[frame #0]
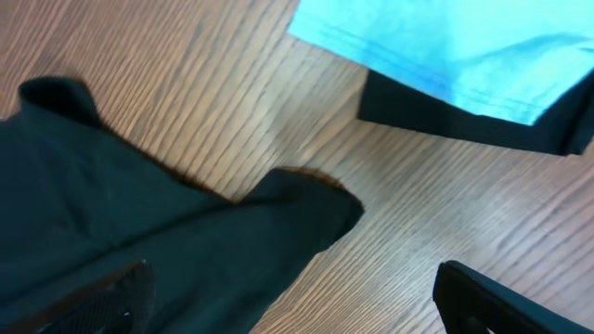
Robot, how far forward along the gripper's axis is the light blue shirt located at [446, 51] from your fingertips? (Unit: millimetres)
143

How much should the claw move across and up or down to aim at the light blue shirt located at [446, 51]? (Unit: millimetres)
101 right, 58 up

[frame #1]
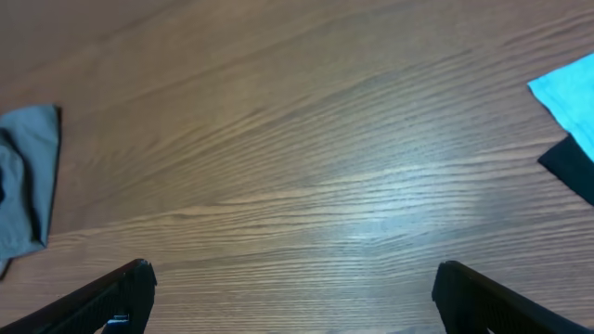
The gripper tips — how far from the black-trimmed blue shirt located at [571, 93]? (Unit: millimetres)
353

